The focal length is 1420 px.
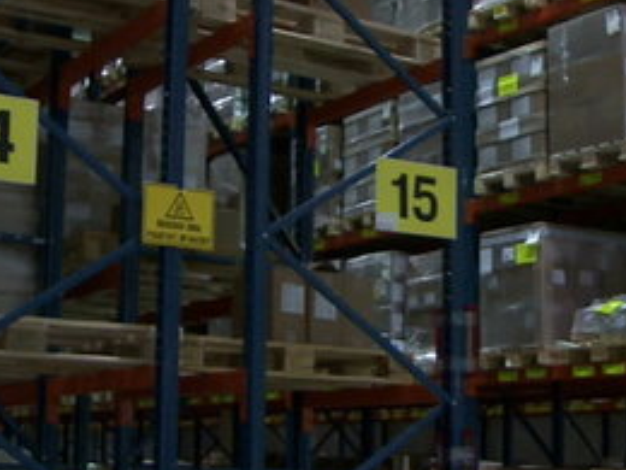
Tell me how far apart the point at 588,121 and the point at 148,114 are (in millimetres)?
3296

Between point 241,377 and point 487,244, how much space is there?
4653 mm

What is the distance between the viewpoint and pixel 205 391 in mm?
5574

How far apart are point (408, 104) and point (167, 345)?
6.42 metres

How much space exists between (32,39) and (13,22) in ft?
0.85

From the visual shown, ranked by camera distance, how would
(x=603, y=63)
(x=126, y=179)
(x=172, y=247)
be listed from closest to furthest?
(x=172, y=247), (x=126, y=179), (x=603, y=63)

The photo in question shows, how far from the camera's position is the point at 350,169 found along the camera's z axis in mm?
12112

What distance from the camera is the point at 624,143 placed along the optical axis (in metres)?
8.51

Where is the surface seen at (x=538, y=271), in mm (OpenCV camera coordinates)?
(1437, 230, 8994)

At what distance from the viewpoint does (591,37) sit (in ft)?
29.2

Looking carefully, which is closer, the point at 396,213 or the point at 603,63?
the point at 396,213

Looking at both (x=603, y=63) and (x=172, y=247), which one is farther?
(x=603, y=63)

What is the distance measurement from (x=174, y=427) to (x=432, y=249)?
7.09 meters

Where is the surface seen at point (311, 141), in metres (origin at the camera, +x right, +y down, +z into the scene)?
(0.00, -0.46, 6.92)

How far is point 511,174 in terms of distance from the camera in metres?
9.32

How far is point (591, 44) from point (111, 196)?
3807mm

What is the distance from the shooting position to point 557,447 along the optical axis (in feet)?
35.4

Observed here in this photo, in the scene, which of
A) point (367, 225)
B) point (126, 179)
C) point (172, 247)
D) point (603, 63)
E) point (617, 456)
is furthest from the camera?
point (617, 456)

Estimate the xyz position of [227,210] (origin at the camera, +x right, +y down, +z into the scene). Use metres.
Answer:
(-0.35, -0.10, 5.87)

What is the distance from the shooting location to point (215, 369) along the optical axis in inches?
203

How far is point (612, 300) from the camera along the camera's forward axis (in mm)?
8634

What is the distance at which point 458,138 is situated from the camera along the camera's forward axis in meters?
5.63

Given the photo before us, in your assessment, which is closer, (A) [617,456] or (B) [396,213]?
(B) [396,213]
